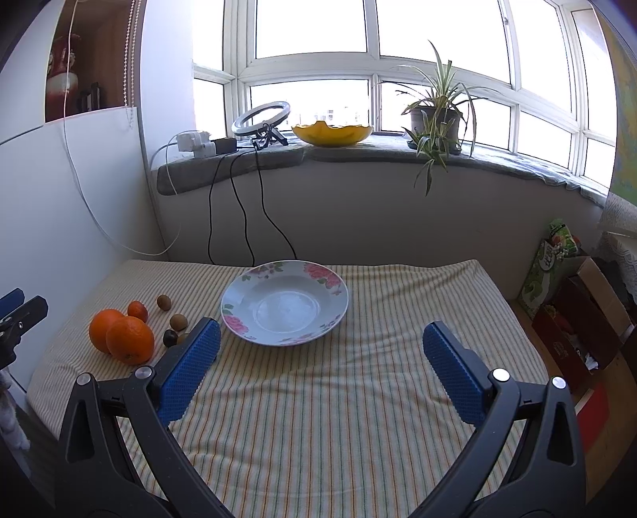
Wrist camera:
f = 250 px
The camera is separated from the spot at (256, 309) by 13.8 inches.
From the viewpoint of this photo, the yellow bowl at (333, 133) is 19.0 inches away.
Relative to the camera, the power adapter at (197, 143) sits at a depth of 20.5 inches.
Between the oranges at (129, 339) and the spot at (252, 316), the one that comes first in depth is the oranges at (129, 339).
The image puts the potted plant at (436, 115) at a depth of 15.9 inches.
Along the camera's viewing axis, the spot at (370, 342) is 11.7 inches out.
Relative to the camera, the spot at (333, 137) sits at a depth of 19.4 inches.
